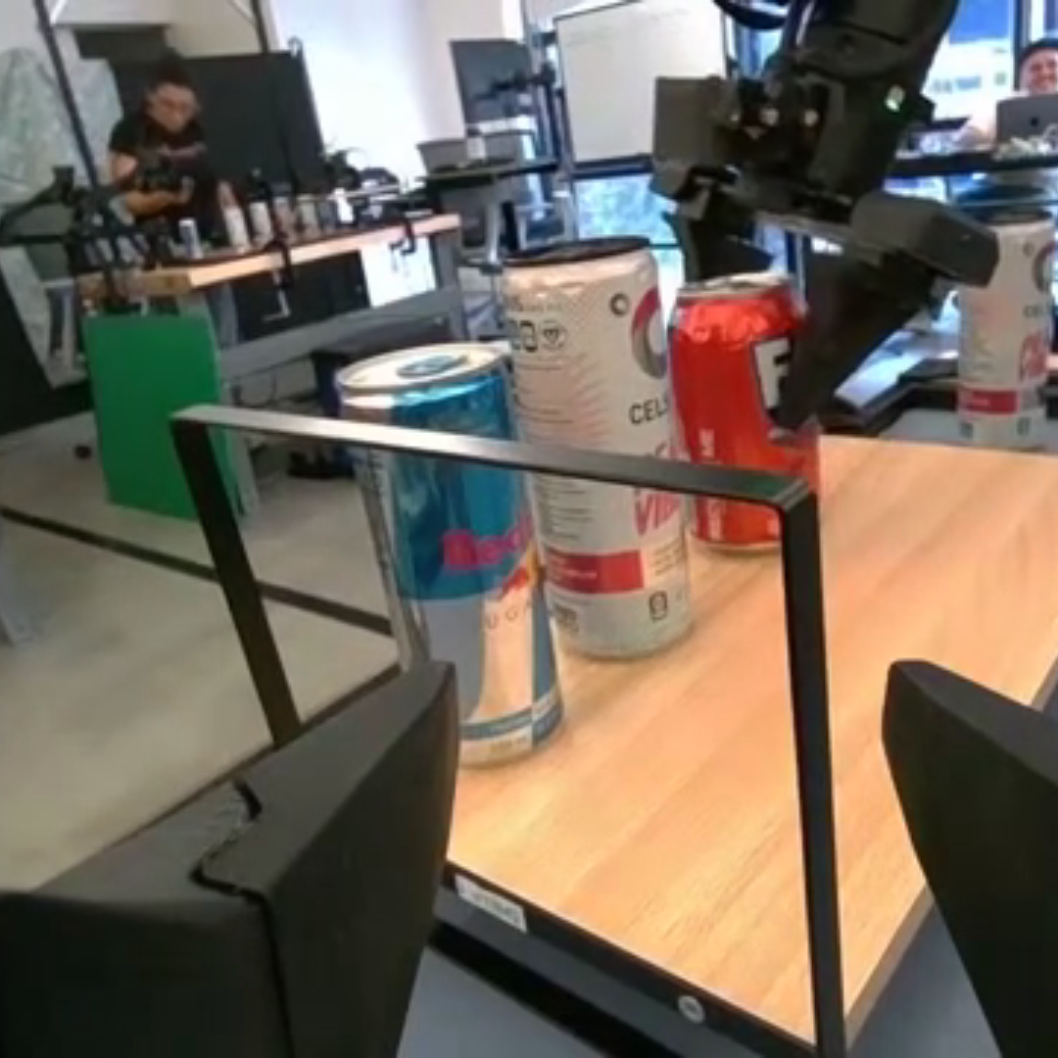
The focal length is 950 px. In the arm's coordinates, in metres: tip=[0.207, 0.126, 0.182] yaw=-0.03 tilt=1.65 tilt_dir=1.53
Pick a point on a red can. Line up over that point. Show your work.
Red can: pixel (739, 310)
Where the gripper would land: below the picture
Gap right in the picture ≈ 0.060 m
Gap up in the picture ≈ 0.335 m
Picture right, in the arm's axes = (cos(yaw), sin(yaw)) = (cos(-0.03), sin(-0.03)) = (1.000, -0.030)
Picture up, in the arm's axes = (-sin(yaw), cos(yaw)) = (0.030, 1.000)
Move = gap right × picture right + gap up × picture up = 0.060 × (1.000, -0.030) + 0.335 × (0.030, 1.000) = (0.070, 0.333) m
Target = tip + move = (0.207, 0.126) + (0.070, 0.333) = (0.277, 0.459) m
Distance to move = √(0.070² + 0.333²) = 0.340 m
Lined up before moving (within 0.02 m)? 0.340 ≥ 0.02, so no
